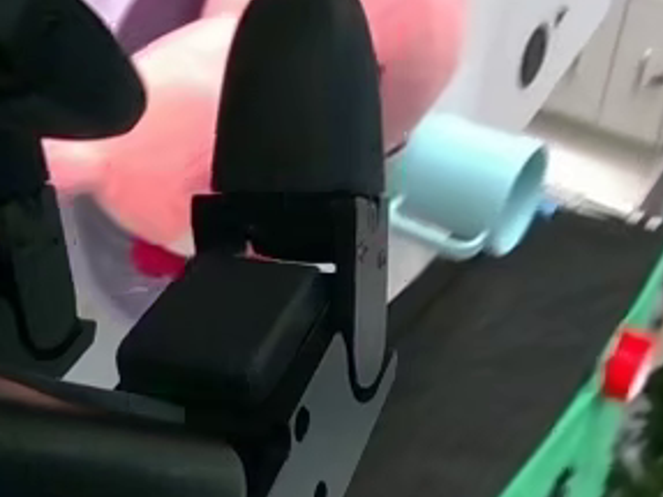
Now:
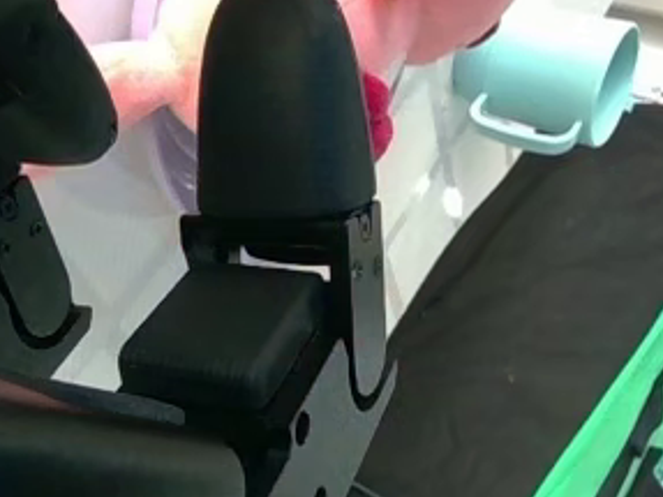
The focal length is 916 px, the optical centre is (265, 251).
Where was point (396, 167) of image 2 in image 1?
hidden
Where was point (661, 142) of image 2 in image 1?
[576, 249]
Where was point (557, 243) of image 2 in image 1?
[472, 338]
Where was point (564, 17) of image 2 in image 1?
[475, 133]
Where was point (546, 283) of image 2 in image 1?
[458, 376]
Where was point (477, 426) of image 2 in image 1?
out of view
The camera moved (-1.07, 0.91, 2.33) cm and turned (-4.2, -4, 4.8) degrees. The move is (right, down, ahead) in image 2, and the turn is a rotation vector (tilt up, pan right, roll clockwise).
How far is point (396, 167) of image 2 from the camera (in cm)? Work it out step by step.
Same point in image 1: hidden, so can't triangulate
Depth by eye ≈ 58.8 cm
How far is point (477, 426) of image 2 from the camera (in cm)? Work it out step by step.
Same point in image 1: out of view, so can't triangulate
Depth by eye ≈ 92.5 cm
